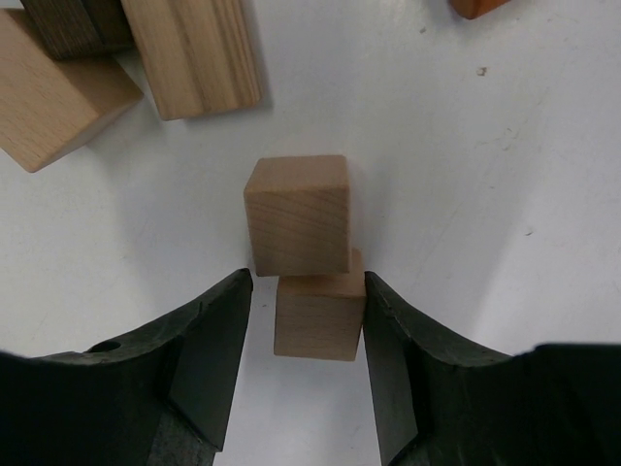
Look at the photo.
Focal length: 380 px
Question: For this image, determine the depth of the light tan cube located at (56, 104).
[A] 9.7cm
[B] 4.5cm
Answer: [A]

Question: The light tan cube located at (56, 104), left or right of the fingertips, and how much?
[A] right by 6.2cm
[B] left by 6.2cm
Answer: [B]

